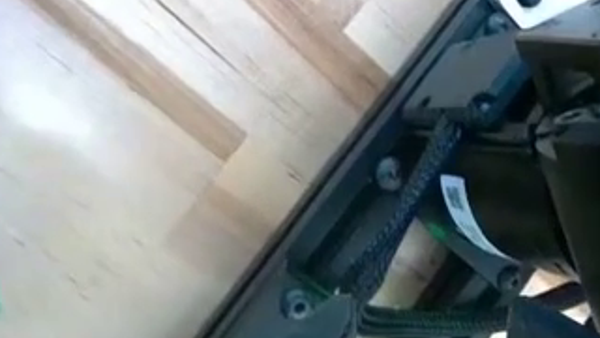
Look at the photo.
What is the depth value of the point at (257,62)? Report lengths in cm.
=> The point at (257,62) sits about 18.9 centimeters away.
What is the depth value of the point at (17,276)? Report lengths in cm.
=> The point at (17,276) sits about 17.6 centimeters away.
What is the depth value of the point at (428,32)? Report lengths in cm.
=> The point at (428,32) sits about 20.1 centimeters away.
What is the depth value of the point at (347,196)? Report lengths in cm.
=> The point at (347,196) sits about 17.5 centimeters away.
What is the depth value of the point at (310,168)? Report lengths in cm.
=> The point at (310,168) sits about 19.6 centimeters away.
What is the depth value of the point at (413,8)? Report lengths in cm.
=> The point at (413,8) sits about 20.1 centimeters away.
